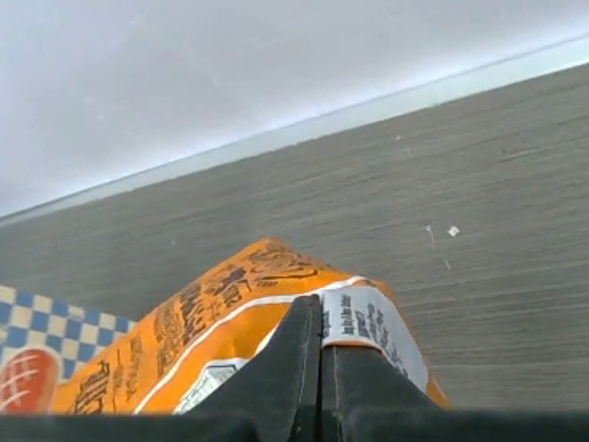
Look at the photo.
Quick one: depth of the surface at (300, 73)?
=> 510 mm
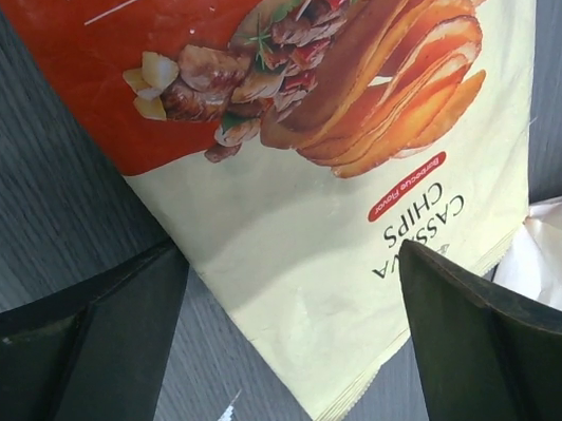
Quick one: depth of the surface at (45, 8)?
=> 87 mm
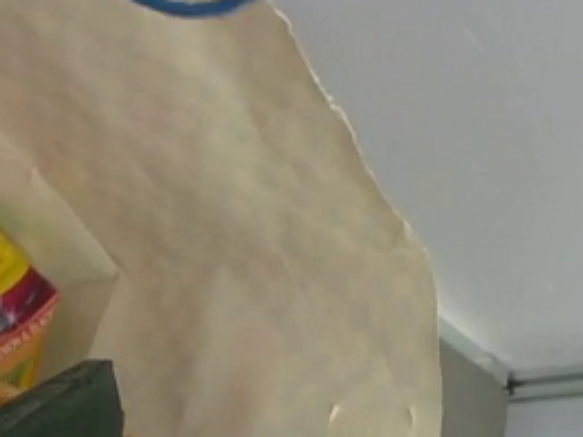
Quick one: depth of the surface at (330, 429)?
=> 356 mm
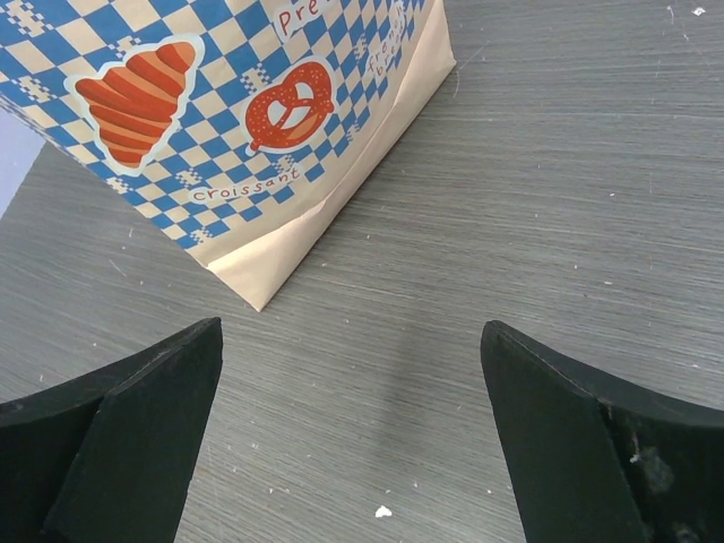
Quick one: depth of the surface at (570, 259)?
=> 294 mm
